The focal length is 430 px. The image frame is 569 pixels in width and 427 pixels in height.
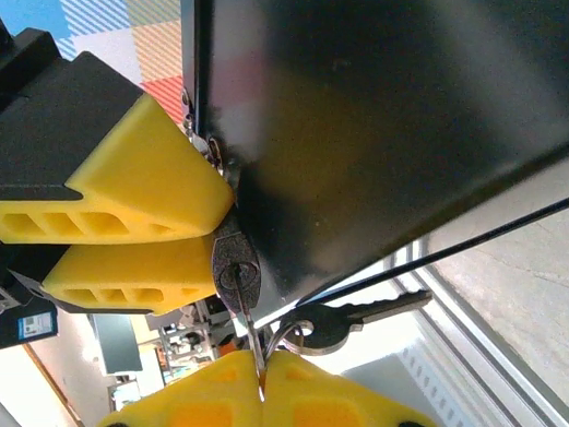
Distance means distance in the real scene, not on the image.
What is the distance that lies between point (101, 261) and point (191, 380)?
8.1 centimetres

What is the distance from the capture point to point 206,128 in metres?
0.14

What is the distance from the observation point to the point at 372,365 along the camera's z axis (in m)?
0.52

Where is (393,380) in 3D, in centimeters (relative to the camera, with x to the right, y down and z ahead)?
(11.9, 18.4, 47.8)

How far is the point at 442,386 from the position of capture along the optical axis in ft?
1.26

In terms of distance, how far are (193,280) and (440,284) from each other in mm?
264

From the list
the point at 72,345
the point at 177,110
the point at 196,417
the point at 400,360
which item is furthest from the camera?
the point at 72,345

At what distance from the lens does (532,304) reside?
26.7 cm

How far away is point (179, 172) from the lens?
11.1cm

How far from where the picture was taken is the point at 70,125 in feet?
0.35

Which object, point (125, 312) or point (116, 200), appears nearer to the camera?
point (116, 200)

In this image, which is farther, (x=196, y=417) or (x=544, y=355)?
(x=544, y=355)

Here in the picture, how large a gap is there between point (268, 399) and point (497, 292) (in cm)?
26.6

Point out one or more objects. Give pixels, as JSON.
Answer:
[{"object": "thin silver key", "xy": [252, 333]}]

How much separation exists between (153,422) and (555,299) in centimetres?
25.6

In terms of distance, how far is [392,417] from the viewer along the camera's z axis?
6.5 cm

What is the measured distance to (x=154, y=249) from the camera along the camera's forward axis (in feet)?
0.47

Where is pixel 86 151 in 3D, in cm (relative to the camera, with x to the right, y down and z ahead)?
(-4.8, -1.5, 10.1)
